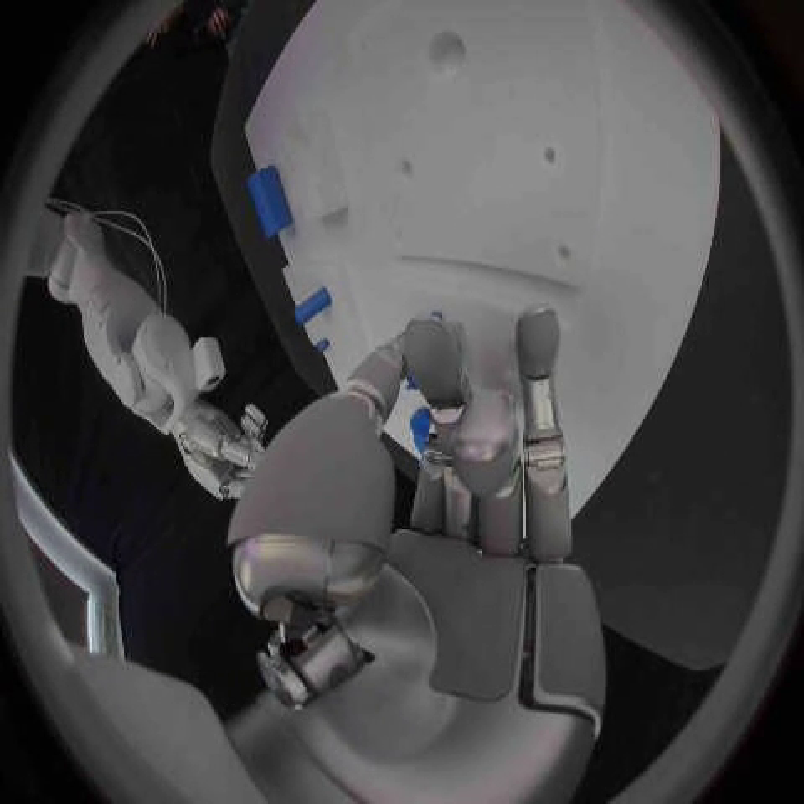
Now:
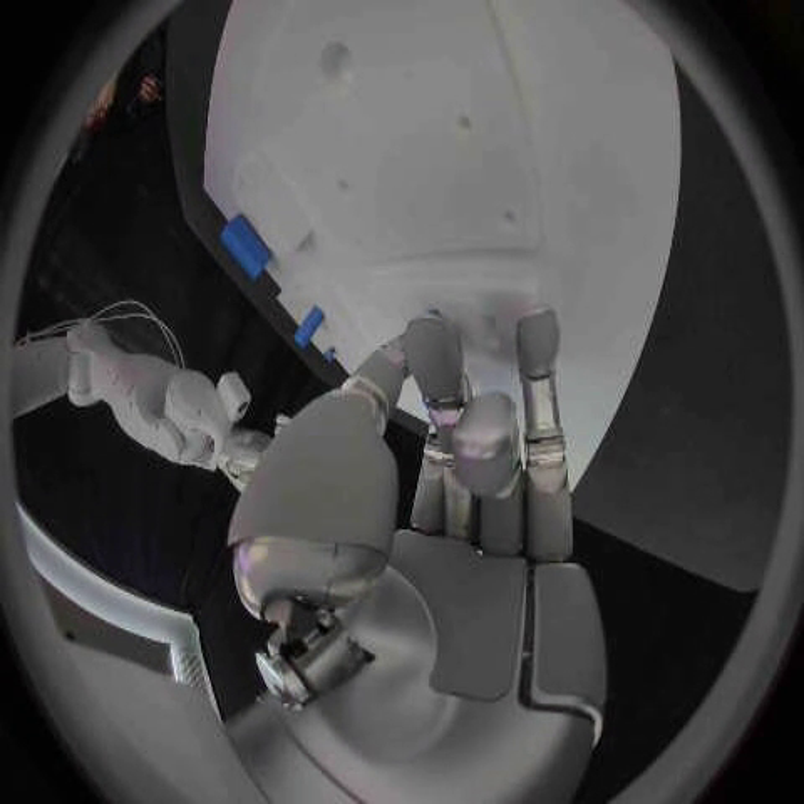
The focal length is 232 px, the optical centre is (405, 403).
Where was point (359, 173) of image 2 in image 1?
[425, 161]
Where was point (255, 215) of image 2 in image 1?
[290, 172]
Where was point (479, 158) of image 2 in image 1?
[550, 190]
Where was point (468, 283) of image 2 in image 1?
[500, 306]
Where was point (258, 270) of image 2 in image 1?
[272, 233]
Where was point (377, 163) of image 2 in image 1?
[448, 158]
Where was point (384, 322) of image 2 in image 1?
[394, 325]
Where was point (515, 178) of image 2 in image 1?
[576, 219]
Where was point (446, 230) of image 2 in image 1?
[497, 245]
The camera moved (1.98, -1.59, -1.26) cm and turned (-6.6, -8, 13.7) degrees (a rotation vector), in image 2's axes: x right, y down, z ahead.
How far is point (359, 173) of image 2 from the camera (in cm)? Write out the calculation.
Same point in image 1: (425, 161)
Lens distortion: too large to triangulate
Depth by eye: about 9.0 cm
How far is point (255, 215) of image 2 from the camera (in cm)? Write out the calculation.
Same point in image 1: (290, 172)
Lens distortion: too large to triangulate
Depth by eye: about 16.3 cm
